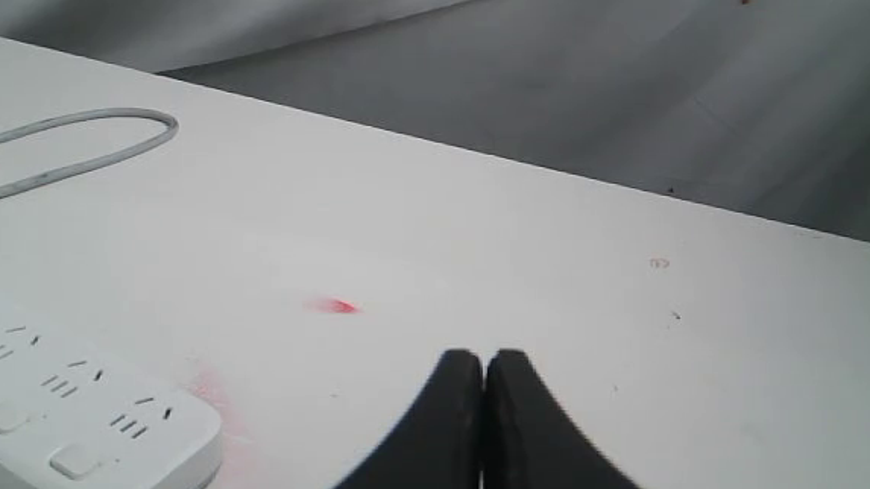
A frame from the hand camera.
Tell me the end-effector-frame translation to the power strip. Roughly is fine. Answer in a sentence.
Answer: The move is 14 centimetres left, 10 centimetres down and 13 centimetres forward.
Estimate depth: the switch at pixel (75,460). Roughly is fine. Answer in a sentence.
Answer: The switch at pixel (75,460) sits about 28 centimetres away.
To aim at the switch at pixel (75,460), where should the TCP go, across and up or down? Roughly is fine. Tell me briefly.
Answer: 15 centimetres left and 10 centimetres down, roughly.
